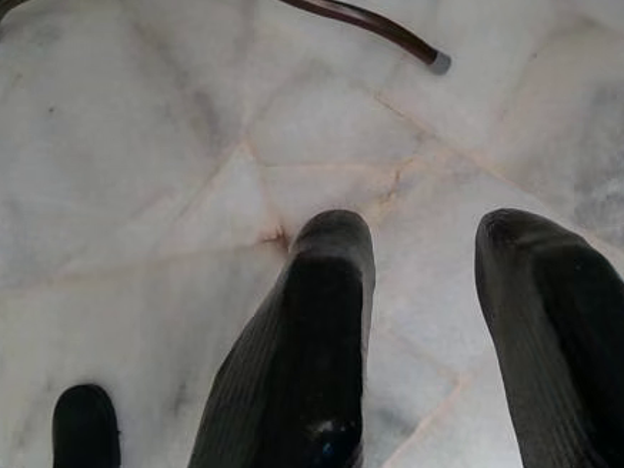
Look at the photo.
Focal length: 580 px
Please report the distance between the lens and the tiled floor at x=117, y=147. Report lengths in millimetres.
~772 millimetres.
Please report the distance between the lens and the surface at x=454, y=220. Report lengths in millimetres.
~696 millimetres.
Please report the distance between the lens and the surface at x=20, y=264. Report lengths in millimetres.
~754 millimetres.
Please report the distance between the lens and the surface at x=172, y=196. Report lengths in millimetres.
~745 millimetres.
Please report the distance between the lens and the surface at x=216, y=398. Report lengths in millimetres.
~66 millimetres.
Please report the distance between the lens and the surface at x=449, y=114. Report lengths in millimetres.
~724 millimetres.
